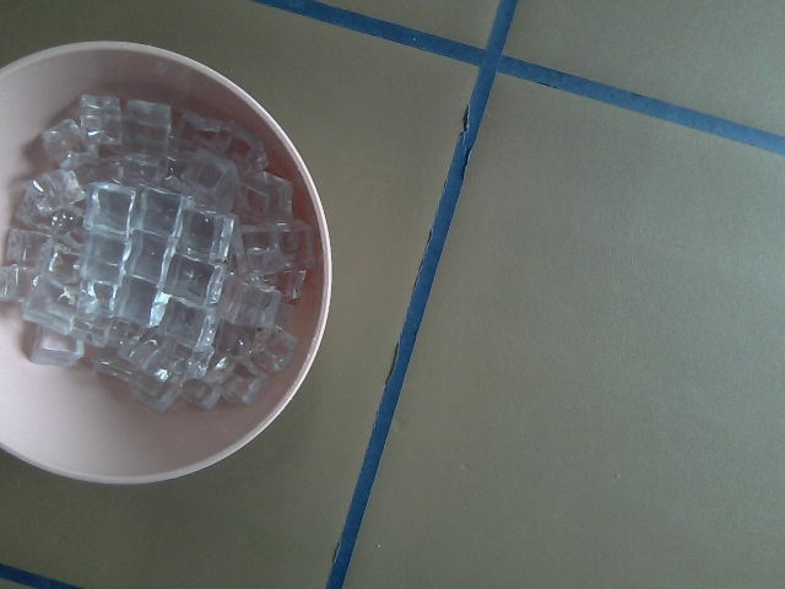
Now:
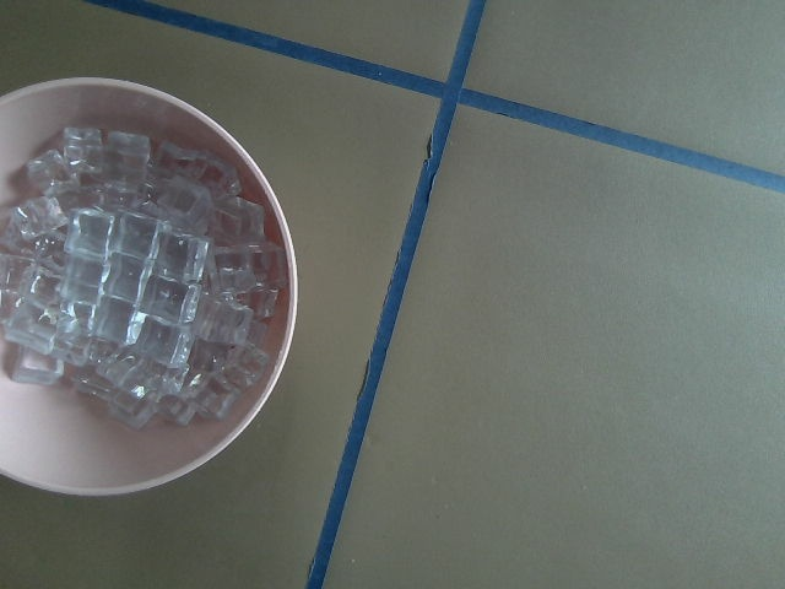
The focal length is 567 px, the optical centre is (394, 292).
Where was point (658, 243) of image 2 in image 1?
[706, 225]
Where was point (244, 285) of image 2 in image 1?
[272, 265]
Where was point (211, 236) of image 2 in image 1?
[237, 213]
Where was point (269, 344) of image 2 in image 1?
[297, 327]
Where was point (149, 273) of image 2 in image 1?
[172, 252]
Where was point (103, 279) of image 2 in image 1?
[124, 257]
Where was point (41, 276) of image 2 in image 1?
[58, 254]
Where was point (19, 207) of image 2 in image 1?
[34, 181]
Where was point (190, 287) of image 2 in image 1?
[216, 267]
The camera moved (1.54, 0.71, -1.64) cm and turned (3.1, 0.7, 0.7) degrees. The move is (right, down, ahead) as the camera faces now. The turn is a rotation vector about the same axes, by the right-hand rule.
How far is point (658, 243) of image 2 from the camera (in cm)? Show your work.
Same point in image 1: (706, 225)
Lens distortion: small
With the camera's turn undone = (706, 225) rotated by (-3.1, -0.7, -0.7) degrees = (695, 253)
Disparity in x = 695 - 658 = 37 px
Pixels from centre = 695 - 394 = 301 px
Depth = (focal length × move right - pixels from centre × move ahead) / disparity = (567 × 1.54 - 301 × (-1.64)) / 37 = (873.18 - (-493.64)) / 37 = 1366.82 / 37 = 36.9 cm
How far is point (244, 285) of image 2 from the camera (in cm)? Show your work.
Same point in image 1: (272, 265)
Lens distortion: small
With the camera's turn undone = (272, 265) rotated by (-3.1, -0.7, -0.7) degrees = (265, 297)
Disparity in x = 265 - 244 = 21 px
Pixels from centre = 265 - 394 = -129 px
Depth = (focal length × move right - pixels from centre × move ahead) / disparity = (567 × 1.54 - (-129) × (-1.64)) / 21 = (873.18 - 211.56) / 21 = 661.62 / 21 = 31.5 cm
